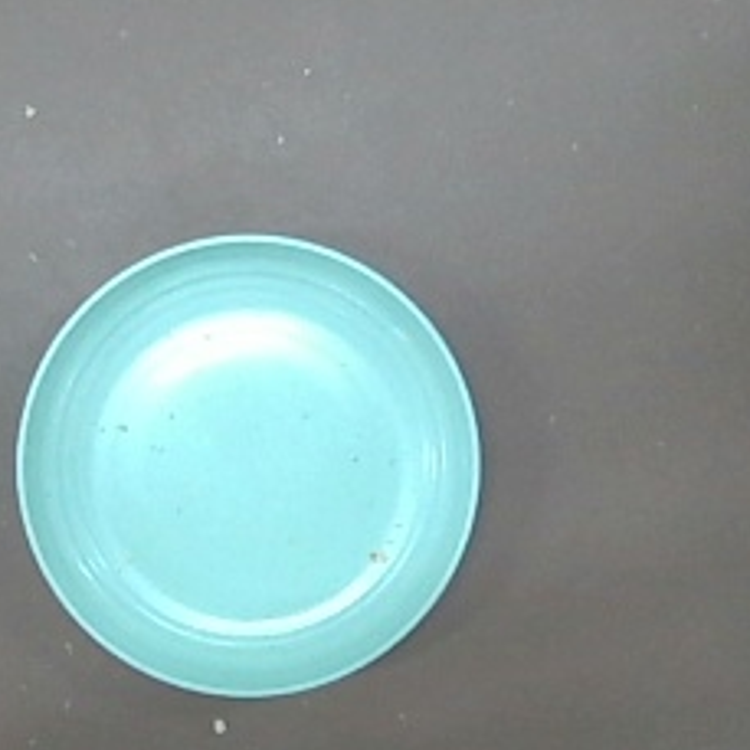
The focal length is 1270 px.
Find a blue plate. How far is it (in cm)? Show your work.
Pixel: (247, 440)
Endpoints: (18, 466), (479, 466)
Size in pixels = 479 - 18 = 461 px
Actual size ~ 19.8 cm
Distance from the camera = focal length * actual size / size in pixels = 1270 * 19.8 / 461 = 54.5 cm
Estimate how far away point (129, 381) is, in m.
0.551
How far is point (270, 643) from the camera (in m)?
0.562
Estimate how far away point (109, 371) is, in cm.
54.9
